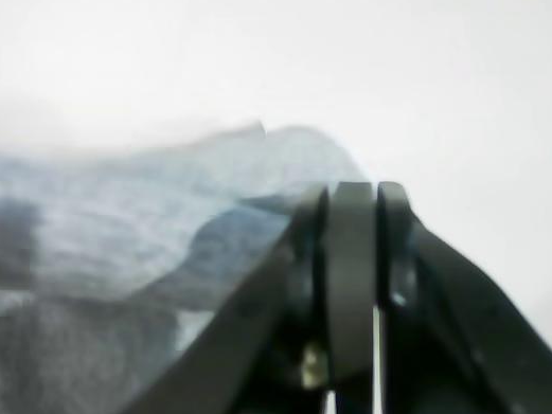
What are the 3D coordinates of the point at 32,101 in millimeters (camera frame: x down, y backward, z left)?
(-34, -217, 77)

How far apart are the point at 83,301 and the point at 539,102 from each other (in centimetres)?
24.3

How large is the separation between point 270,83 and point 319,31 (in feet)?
0.101

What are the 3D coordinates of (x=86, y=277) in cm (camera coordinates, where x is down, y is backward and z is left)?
(2.6, -22.0, 6.4)

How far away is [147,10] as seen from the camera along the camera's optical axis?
22.6 cm

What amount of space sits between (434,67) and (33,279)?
189mm

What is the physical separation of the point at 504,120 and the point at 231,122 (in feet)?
0.480

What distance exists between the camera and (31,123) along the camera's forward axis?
0.712ft

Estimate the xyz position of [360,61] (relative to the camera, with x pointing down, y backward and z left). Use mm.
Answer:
(-63, -259, -38)

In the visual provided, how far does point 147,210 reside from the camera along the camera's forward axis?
226mm

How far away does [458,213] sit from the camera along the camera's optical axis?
11.42 inches

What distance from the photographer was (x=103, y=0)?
0.221 meters

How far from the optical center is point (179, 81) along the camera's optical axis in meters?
0.233

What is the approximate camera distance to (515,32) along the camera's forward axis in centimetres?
29.0

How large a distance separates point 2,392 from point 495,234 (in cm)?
23.1

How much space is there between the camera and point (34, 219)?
0.702ft

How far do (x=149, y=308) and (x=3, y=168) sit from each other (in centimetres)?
6.5

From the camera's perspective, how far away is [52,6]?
0.707 feet
